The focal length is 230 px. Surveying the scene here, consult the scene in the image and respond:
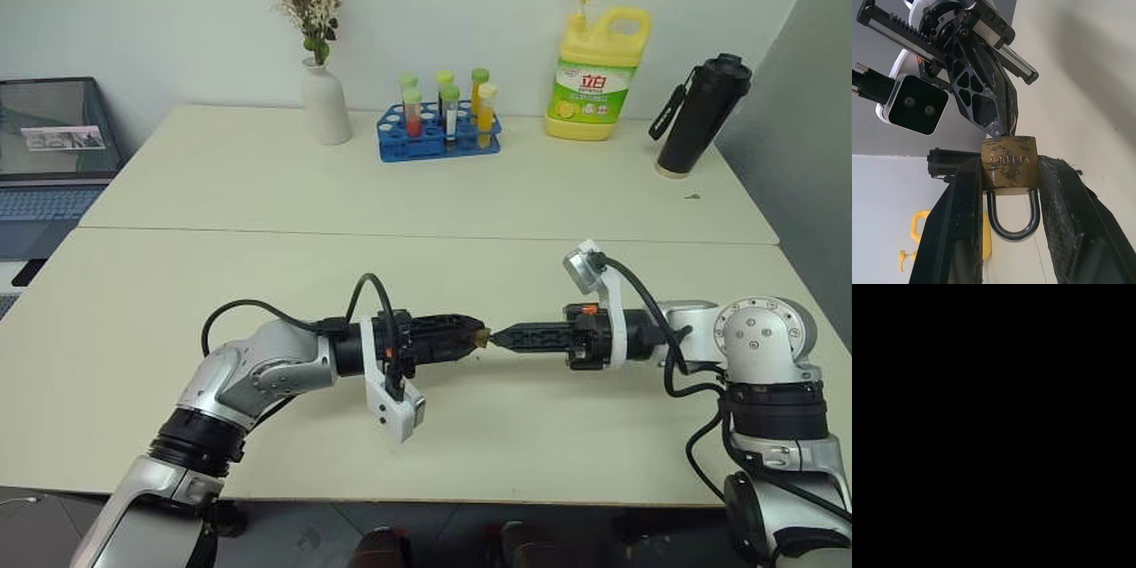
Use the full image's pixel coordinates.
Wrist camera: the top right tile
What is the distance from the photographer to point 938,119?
183mm

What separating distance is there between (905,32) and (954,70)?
34 millimetres

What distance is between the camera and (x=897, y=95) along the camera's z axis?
16.0cm

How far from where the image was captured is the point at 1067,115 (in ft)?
0.908

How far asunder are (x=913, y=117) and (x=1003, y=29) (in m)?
0.088

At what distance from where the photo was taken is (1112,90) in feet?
0.664

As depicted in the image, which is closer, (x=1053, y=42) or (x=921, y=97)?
(x=921, y=97)

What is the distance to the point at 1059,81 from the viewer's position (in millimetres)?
301

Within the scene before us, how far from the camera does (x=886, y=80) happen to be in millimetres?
157

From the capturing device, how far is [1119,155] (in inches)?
7.49

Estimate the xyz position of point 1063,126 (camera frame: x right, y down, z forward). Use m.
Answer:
(0.084, -0.019, 0.287)

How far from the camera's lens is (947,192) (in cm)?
7.6

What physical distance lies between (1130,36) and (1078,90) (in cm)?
7.8

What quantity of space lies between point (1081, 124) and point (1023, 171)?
17.8 centimetres

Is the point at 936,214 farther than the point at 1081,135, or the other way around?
the point at 1081,135

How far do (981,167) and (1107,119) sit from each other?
0.158 metres

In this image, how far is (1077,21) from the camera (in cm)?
26.2

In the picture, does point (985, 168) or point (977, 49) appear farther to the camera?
point (977, 49)

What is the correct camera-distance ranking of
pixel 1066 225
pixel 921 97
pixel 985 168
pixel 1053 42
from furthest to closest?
pixel 1053 42 → pixel 921 97 → pixel 985 168 → pixel 1066 225

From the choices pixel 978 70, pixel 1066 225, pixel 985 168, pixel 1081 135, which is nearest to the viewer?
pixel 1066 225

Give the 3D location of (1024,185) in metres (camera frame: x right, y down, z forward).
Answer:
(0.012, 0.017, 0.091)

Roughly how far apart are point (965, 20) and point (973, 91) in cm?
4.2

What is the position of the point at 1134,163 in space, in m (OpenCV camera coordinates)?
(0.105, 0.016, 0.174)
